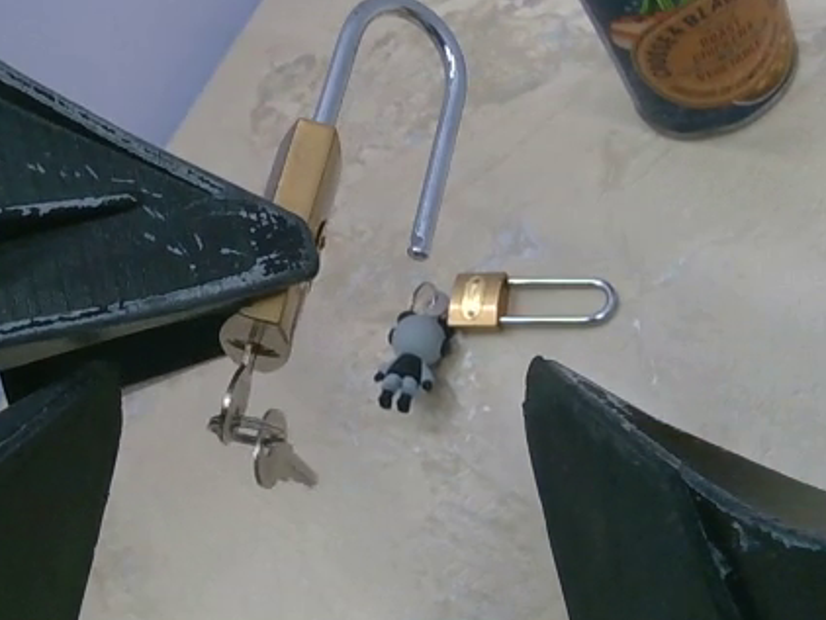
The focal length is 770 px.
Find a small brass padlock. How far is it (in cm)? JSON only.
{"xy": [482, 292], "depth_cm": 38.2}
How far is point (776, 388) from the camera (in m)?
0.297
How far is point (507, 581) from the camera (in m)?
0.327
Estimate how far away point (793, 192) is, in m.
0.325
